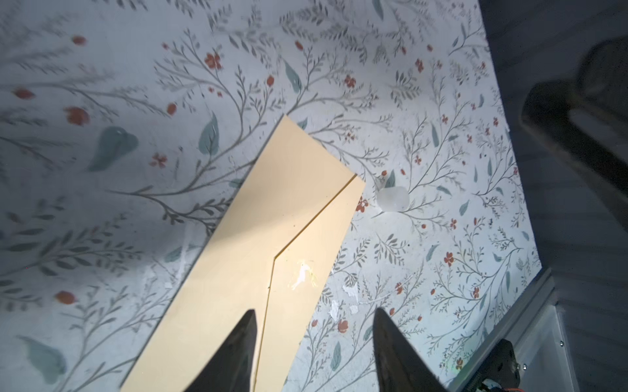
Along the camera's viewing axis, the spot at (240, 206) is 7.0 inches out.
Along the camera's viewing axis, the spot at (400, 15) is 11.4 inches out.
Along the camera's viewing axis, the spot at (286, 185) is 7.8 inches out.
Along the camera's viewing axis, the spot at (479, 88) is 14.5 inches out.
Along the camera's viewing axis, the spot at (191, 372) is 6.2 inches out.
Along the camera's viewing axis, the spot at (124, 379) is 5.5 inches out.
